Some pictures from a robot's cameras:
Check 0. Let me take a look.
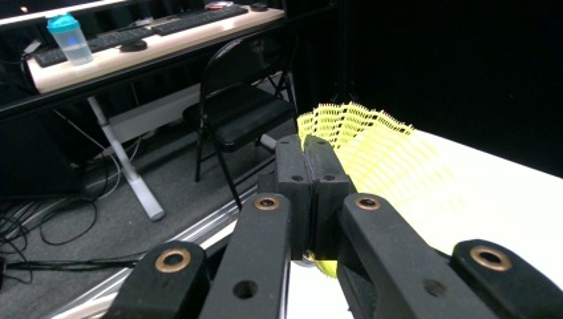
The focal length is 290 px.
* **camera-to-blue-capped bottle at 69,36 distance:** 0.948 metres
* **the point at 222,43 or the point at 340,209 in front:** the point at 340,209
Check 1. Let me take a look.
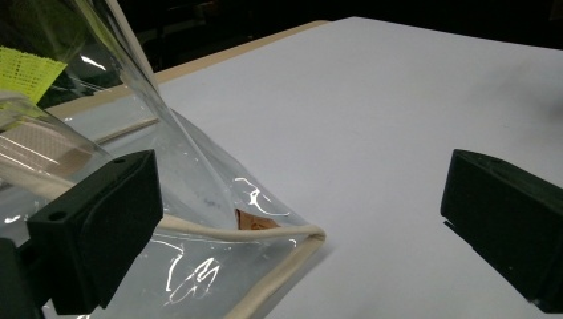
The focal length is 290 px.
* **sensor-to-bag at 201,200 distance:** 0.227 metres
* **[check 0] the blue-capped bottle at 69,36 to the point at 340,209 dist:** 1.199 metres
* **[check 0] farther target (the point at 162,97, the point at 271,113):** the point at 162,97
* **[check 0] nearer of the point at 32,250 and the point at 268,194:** the point at 268,194
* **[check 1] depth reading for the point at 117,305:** 0.164 metres
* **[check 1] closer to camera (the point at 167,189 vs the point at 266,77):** the point at 167,189
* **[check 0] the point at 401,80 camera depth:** 1.280 metres
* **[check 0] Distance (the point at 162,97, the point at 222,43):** 0.827 metres
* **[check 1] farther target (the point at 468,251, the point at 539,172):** the point at 539,172
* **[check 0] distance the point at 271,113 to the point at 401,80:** 0.603 metres
